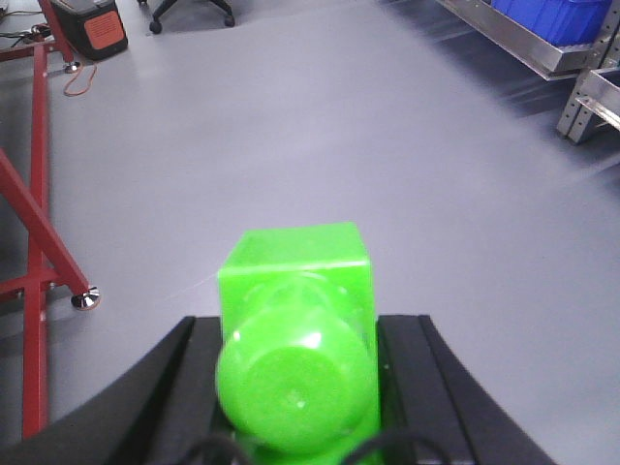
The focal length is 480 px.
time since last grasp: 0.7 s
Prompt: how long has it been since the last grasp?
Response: 0.7 s

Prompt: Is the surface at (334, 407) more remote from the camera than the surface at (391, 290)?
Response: No

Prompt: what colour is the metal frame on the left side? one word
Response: red

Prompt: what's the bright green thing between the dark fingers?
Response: it's a green block with a rounded shape at the front.

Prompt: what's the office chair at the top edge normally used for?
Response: sitting on

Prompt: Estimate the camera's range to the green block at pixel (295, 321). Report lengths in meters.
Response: 0.09 meters

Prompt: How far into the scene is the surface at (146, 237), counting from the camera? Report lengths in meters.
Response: 1.56 meters

